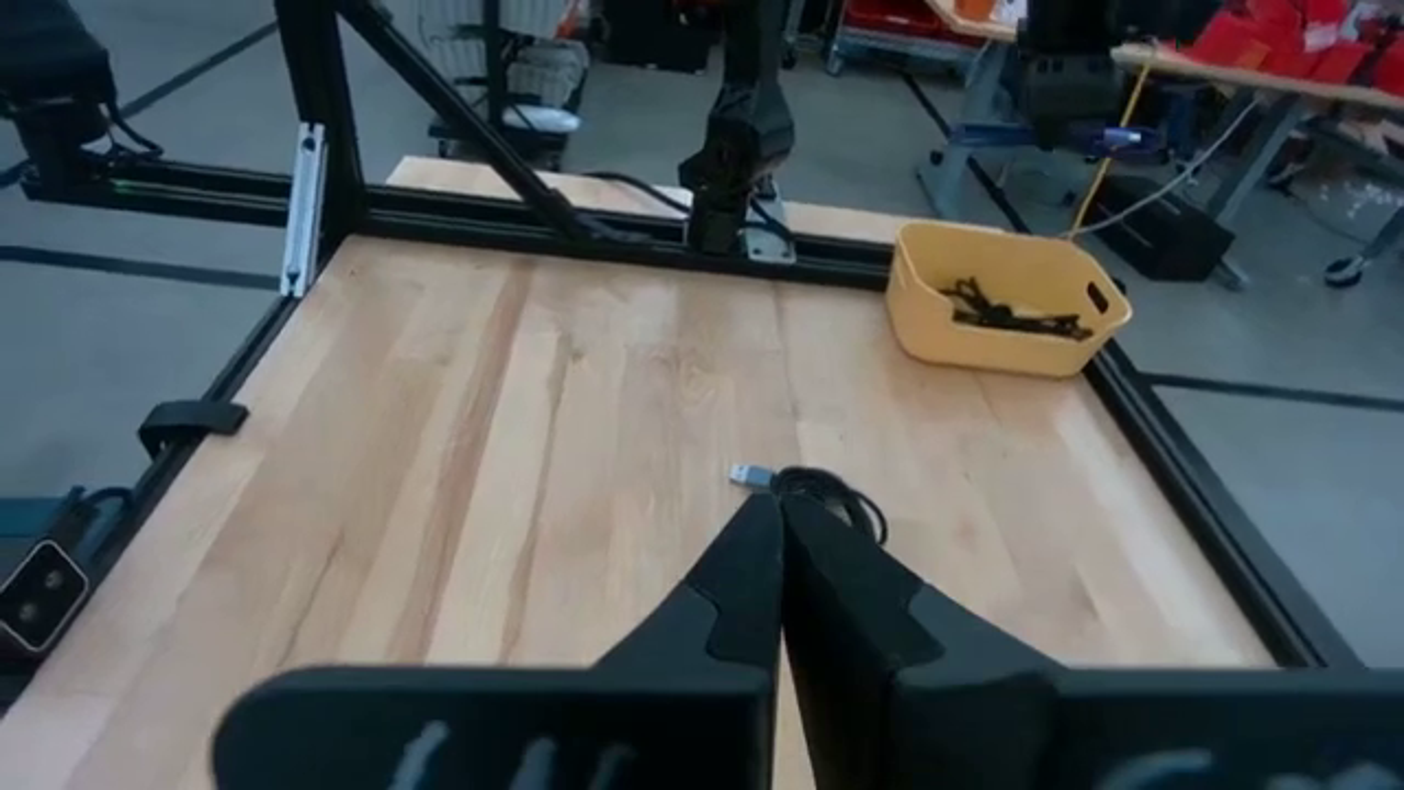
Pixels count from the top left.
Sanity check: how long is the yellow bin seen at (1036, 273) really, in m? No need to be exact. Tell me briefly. 0.21 m end to end.
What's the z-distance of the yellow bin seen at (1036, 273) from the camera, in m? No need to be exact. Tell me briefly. Approximately 0.71 m.
